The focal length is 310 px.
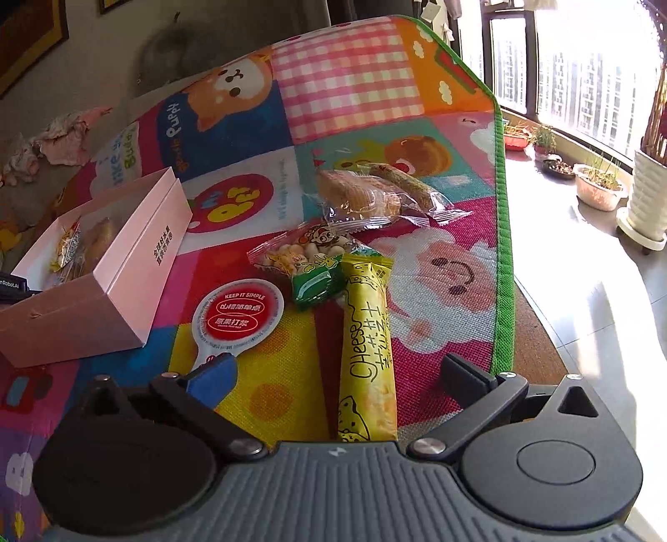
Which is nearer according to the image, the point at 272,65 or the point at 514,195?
the point at 272,65

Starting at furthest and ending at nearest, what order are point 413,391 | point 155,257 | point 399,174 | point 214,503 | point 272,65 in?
point 272,65
point 399,174
point 155,257
point 413,391
point 214,503

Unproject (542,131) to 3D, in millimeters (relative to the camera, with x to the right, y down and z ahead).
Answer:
(1447, -1070, 1667)

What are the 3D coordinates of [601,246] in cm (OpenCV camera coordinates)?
(115.1, -15.9, 99.0)

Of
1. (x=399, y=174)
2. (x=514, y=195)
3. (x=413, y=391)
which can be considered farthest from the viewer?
(x=514, y=195)

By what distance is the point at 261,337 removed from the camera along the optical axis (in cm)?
16.7

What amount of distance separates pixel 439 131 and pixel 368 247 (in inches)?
10.36

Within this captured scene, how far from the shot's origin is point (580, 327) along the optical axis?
74.1 cm

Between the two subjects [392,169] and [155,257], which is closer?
[155,257]

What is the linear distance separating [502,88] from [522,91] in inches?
12.97

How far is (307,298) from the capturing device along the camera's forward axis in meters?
0.195

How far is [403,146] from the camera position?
0.367 m

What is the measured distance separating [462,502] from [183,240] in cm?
32.7

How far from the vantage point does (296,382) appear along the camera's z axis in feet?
0.525

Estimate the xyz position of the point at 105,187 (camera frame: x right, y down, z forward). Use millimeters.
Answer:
(-390, -160, 398)

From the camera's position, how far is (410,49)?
0.371 meters

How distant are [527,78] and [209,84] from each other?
2742 mm

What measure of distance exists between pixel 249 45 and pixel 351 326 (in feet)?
4.177

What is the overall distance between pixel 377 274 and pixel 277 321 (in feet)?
0.226

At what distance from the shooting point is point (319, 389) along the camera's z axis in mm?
155

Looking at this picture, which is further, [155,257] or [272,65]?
[272,65]

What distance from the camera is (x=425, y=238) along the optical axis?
0.241 meters

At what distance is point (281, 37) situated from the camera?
924 mm
